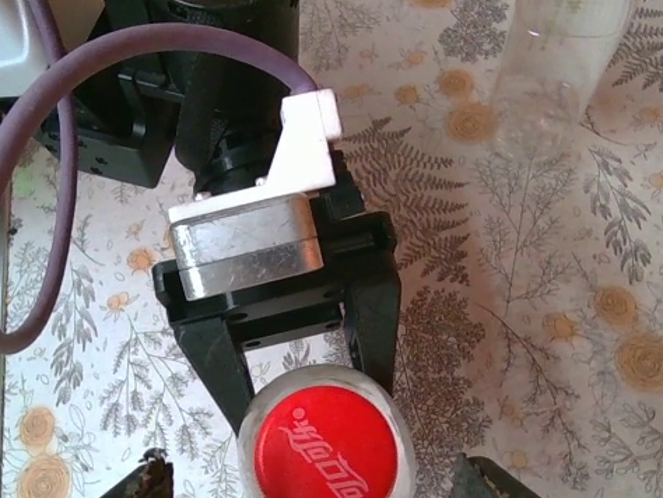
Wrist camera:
A tray lid slides in from the camera's right side. Which is hidden first: the red cap @ x=325, y=445 or the slim bottle @ x=574, y=7?
A: the red cap
B: the slim bottle
B: the slim bottle
After applying np.flipud to the image, which would appear higher, the slim bottle @ x=574, y=7 or the red cap @ x=325, y=445?
A: the slim bottle
B: the red cap
B: the red cap
The arm nudges the slim bottle @ x=574, y=7 directly toward the red cap @ x=325, y=445. In which image direction does the slim bottle @ x=574, y=7 move, right or left?
A: left
B: right
A: left
After rotating the image 180 degrees, would the red cap @ x=325, y=445 be shown higher than the slim bottle @ x=574, y=7?
A: no
B: yes
B: yes
